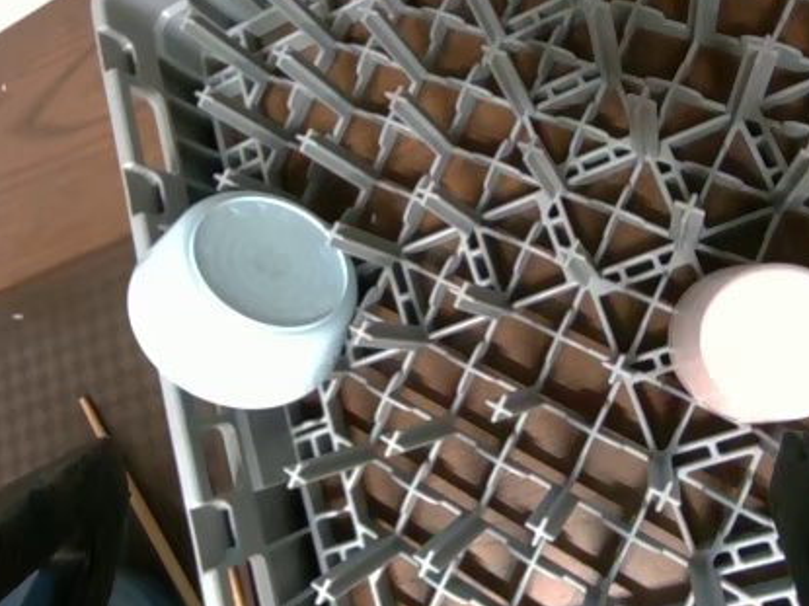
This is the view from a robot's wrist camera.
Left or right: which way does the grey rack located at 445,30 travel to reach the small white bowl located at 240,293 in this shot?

left

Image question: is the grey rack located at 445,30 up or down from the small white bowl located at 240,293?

up

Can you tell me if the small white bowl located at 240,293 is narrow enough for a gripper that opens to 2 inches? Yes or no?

no

